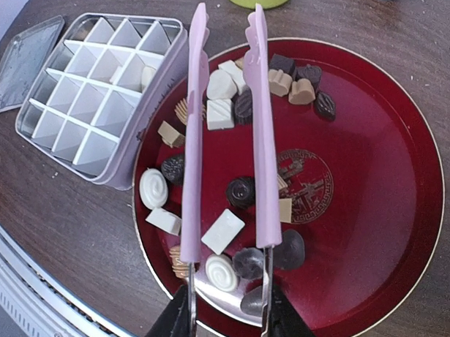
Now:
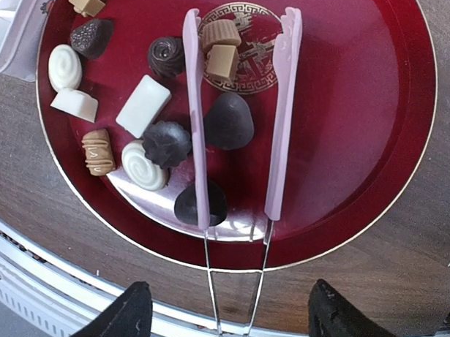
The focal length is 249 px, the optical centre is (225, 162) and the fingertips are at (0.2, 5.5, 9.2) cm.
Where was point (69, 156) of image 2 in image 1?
[156, 258]
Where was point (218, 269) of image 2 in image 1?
out of view
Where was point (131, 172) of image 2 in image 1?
[213, 278]
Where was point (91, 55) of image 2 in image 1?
[177, 182]
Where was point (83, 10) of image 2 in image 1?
[172, 144]
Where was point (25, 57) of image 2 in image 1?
[122, 173]
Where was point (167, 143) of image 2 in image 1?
[250, 263]
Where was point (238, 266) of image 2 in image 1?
out of view
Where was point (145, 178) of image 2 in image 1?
[223, 283]
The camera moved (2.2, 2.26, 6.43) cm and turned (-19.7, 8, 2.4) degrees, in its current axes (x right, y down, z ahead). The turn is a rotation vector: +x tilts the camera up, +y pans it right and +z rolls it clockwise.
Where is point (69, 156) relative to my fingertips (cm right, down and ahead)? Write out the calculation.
In image 1: (156, 258)
Lens distortion: too large to triangulate
Depth ≈ 15.5 cm
Right of the camera ≈ -11.3 cm
Down from the camera ≈ -0.5 cm
Offset = (right, down, depth) − fingertips = (-11.3, -0.5, 15.5) − (0.2, 5.5, 9.2) = (-11.5, -6.0, 6.3) cm
Would closing now pinch that exact spot? no
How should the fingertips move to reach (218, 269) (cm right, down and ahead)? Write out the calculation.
In image 1: out of view, so can't triangulate
Depth ≈ 15.1 cm
Right of the camera ≈ -0.5 cm
Down from the camera ≈ 6.9 cm
Offset = (right, down, depth) − fingertips = (-0.5, 6.9, 15.1) − (0.2, 5.5, 9.2) = (-0.7, 1.4, 5.9) cm
Would closing now pinch that exact spot? no
